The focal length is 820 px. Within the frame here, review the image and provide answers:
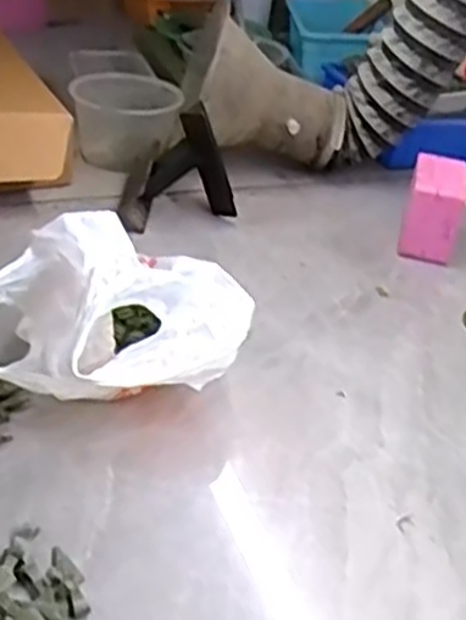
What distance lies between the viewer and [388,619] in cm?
53.5

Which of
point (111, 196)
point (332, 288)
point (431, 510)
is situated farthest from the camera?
point (111, 196)

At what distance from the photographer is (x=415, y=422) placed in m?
0.694

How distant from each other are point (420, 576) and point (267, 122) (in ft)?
2.032

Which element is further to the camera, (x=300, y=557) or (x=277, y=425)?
(x=277, y=425)

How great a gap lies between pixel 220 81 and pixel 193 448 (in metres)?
0.476

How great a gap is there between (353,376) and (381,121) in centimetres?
41.2

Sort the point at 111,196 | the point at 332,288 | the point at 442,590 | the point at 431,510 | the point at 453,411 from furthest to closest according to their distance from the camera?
the point at 111,196 → the point at 332,288 → the point at 453,411 → the point at 431,510 → the point at 442,590

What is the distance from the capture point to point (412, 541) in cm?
59.1

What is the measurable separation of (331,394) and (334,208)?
385mm

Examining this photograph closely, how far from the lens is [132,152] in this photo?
106.8 cm

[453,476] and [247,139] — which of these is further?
[247,139]

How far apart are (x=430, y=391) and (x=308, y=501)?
0.189 meters

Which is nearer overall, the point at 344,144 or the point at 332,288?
the point at 332,288

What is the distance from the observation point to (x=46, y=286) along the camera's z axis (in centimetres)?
67.5

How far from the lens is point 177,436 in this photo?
25.74 inches

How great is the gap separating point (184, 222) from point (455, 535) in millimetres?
493

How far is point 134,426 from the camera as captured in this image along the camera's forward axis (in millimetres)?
654

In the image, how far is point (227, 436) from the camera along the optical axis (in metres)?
0.664

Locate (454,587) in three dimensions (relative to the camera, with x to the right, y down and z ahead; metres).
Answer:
(0.148, 0.186, 0.563)

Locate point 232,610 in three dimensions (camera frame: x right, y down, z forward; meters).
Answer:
(-0.001, 0.189, 0.523)

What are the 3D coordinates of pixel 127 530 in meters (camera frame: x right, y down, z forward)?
(-0.073, 0.152, 0.567)

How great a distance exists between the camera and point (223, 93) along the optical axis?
3.118ft
